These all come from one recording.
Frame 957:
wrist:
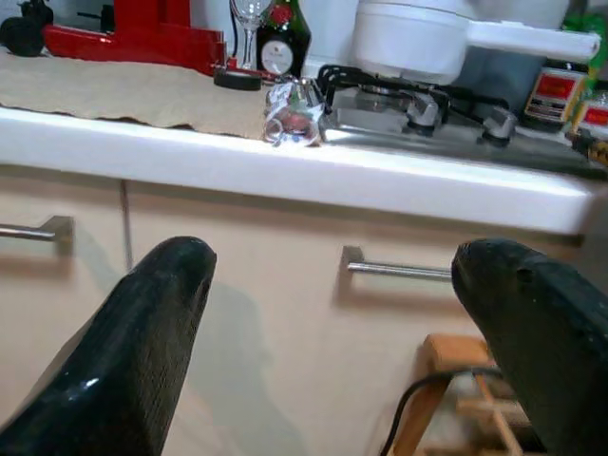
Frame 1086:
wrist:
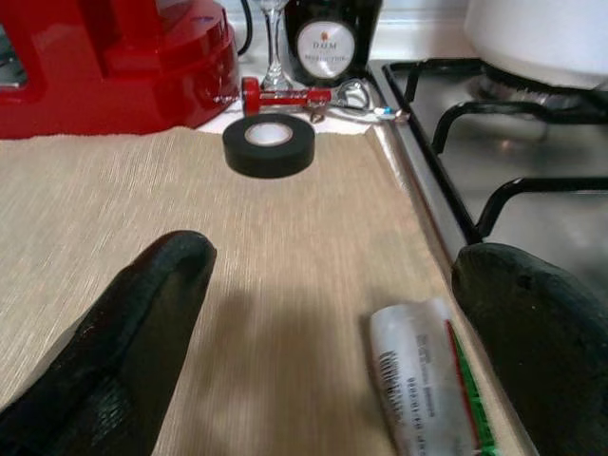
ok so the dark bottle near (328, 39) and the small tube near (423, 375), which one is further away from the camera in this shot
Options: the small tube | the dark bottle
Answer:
the dark bottle
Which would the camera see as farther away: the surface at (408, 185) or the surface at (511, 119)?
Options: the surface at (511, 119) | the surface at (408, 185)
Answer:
the surface at (511, 119)
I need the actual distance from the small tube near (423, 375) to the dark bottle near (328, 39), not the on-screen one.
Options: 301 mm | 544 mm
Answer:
301 mm
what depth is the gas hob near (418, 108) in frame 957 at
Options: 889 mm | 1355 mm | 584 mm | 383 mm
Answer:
383 mm
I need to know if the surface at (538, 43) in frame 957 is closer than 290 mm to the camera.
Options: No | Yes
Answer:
No
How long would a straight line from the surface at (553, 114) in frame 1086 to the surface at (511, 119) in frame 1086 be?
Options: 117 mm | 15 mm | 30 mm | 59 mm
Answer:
30 mm
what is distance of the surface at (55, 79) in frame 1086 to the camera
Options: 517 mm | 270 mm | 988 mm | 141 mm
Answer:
270 mm
